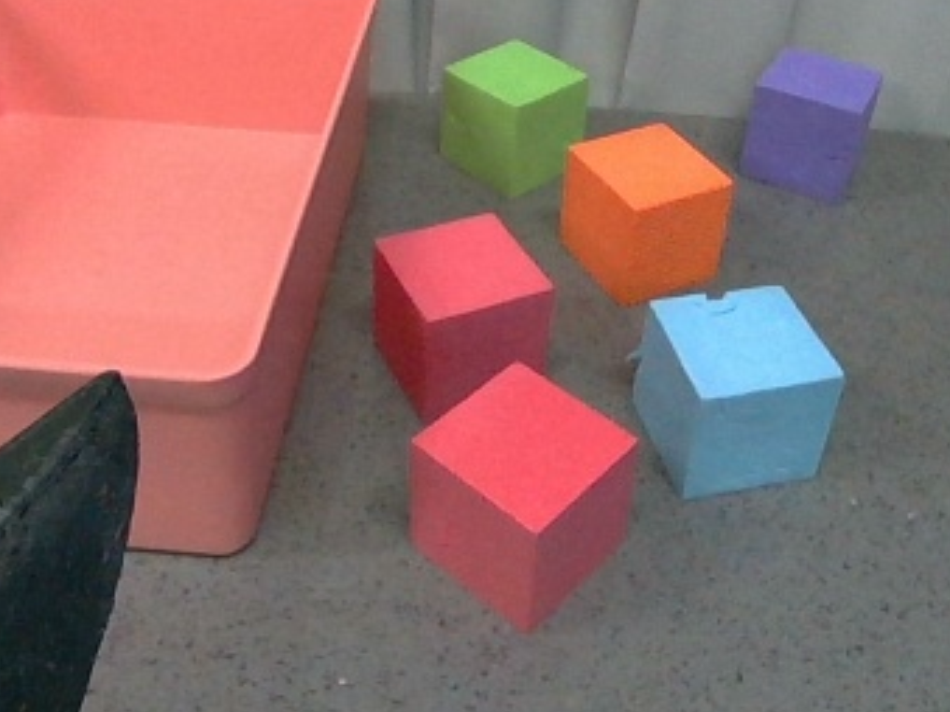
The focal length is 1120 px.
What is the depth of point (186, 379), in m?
0.355
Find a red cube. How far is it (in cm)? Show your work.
Location: (522, 475)
Edge pixels: (452, 573), (585, 407)
Size in the image = sqrt((585 - 452)^2 + (573 - 407)^2) = 213 px
True size ≈ 7.8 cm
Distance from the camera = focal length * true size / size in the image = 1120 * 7.8 / 213 = 41.0 cm
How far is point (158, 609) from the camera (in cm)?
40.3
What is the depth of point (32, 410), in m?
0.370
